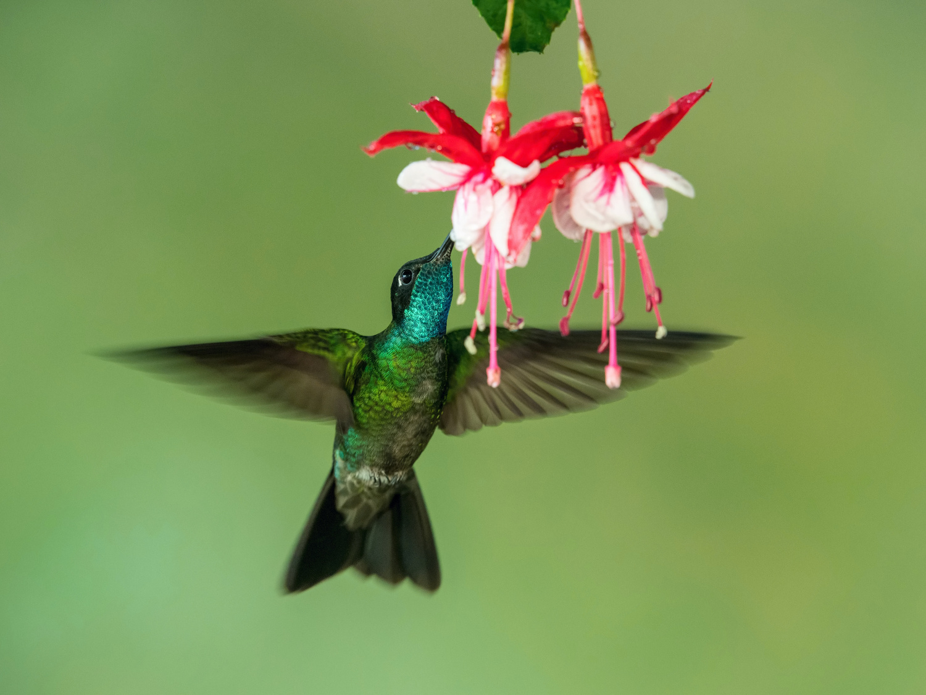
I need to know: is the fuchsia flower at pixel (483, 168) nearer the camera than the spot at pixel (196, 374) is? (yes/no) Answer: Yes
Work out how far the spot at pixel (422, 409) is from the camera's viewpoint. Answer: Close to 47.8 cm.
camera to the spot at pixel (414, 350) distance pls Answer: Roughly 46.2 cm from the viewpoint.
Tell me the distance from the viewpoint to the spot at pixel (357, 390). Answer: 48.5 cm, roughly.
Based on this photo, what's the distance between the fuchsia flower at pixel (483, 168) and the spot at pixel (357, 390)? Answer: roughly 16.2 cm
